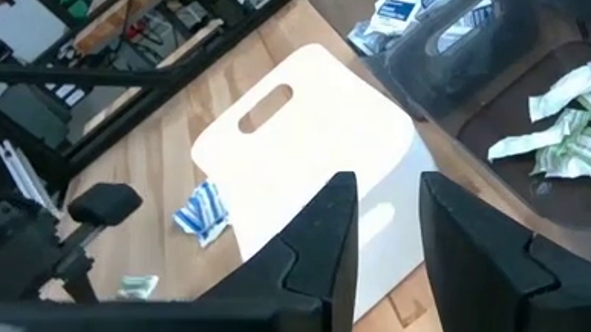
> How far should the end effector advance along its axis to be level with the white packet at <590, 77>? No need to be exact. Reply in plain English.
Along the gripper's pointing direction, the white packet at <590, 77> lies ahead of the fingertips by 8 inches.
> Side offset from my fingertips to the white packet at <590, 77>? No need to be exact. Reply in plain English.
In the left-right direction, the white packet at <590, 77> is displaced from the claw by 5 inches to the right.
